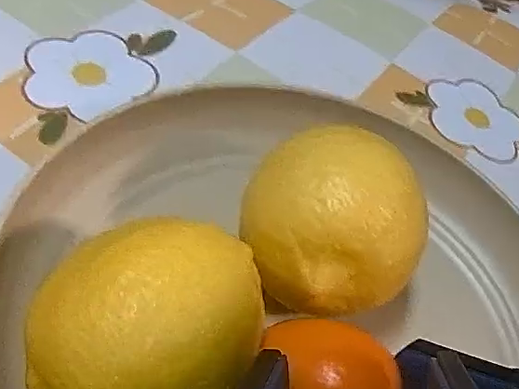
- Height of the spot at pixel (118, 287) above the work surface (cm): 5.3
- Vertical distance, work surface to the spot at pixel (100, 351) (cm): 4.7
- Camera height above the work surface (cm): 19.1
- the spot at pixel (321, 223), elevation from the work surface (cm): 5.2
